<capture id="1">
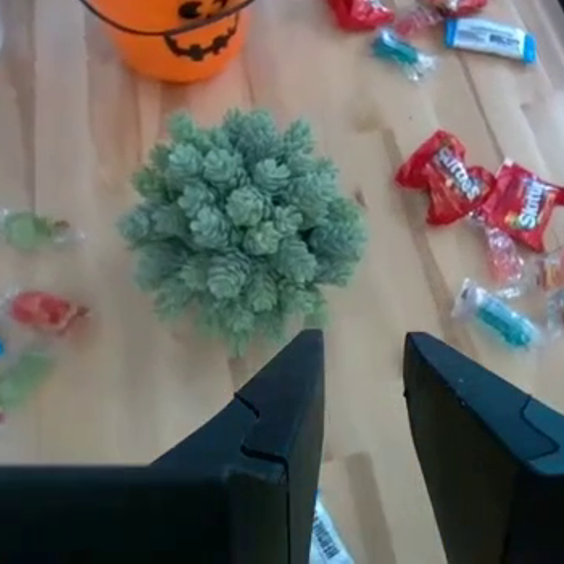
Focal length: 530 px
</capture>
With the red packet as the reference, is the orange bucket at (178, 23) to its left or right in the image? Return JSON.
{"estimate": "left"}
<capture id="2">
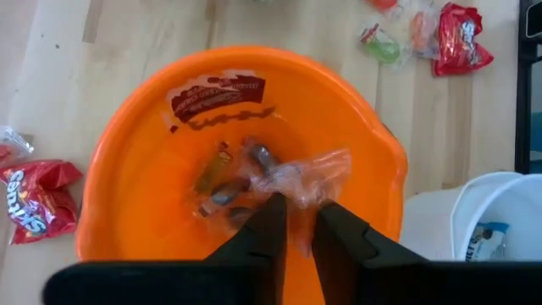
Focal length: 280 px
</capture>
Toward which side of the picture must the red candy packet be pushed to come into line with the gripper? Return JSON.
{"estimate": "right"}
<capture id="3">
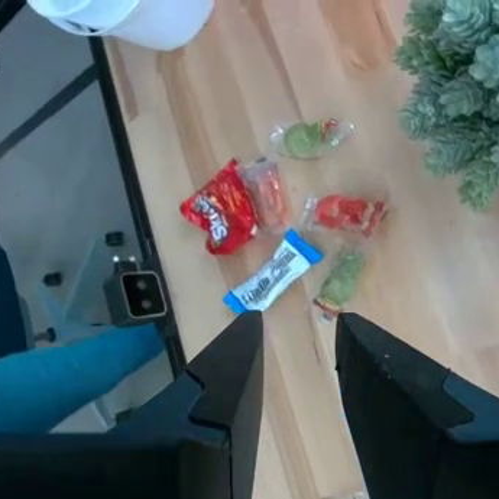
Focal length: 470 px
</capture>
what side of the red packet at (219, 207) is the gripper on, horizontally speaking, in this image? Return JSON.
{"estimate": "right"}
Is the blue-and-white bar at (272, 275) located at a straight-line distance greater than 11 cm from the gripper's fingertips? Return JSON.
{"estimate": true}
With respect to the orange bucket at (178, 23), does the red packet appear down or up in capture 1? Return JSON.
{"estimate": "down"}
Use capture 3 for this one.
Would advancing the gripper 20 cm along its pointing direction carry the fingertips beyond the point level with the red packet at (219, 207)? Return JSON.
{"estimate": false}
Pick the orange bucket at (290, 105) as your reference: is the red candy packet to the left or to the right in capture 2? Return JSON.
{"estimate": "left"}
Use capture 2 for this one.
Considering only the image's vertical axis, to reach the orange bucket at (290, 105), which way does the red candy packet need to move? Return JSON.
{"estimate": "up"}
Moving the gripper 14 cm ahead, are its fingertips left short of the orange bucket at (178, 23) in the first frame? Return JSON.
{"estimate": true}
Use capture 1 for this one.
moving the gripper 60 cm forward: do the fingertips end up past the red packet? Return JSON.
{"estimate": true}
